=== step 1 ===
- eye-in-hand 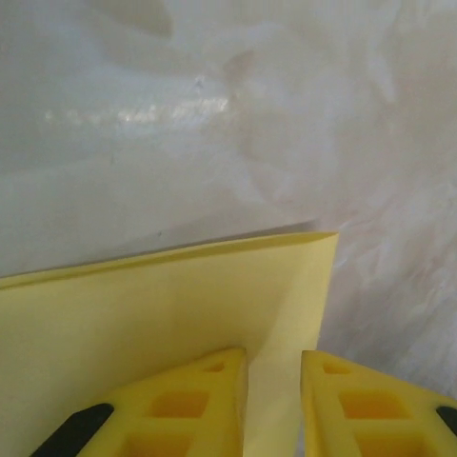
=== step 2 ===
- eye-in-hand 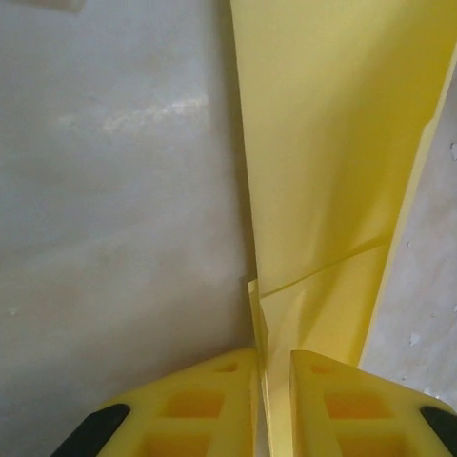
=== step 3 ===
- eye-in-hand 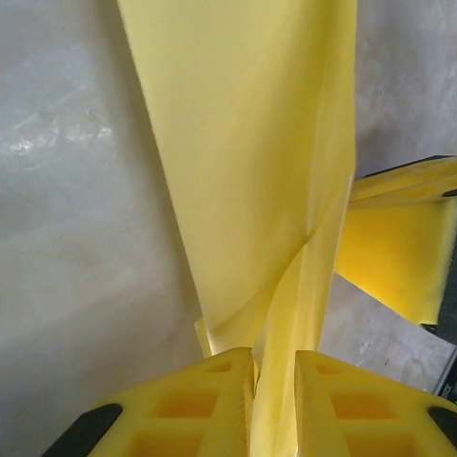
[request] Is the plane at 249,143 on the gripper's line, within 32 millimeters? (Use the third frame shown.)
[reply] Nope.
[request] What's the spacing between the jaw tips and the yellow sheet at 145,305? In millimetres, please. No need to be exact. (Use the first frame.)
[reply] 37 millimeters.
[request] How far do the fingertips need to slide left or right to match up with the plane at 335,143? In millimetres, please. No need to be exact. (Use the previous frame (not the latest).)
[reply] Right by 15 millimeters.
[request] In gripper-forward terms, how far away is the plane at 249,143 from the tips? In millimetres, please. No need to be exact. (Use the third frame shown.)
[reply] 29 millimeters.
